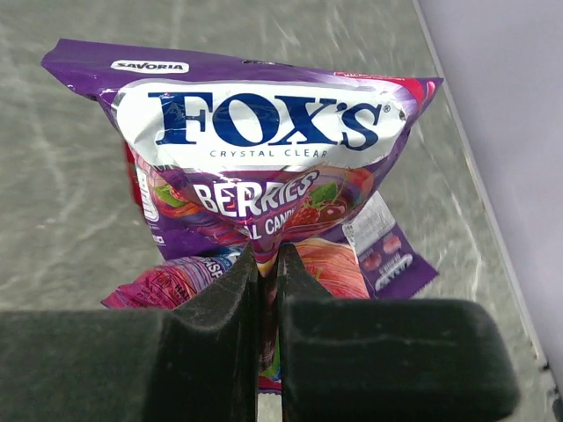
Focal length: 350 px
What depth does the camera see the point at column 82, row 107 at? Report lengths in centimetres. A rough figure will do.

39cm

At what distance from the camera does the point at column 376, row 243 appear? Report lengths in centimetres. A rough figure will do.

29cm

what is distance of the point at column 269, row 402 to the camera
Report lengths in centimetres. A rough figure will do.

9cm

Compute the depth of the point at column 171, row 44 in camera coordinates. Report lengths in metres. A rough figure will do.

0.43m

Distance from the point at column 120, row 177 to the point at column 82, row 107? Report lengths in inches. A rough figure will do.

4in

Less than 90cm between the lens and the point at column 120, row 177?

yes

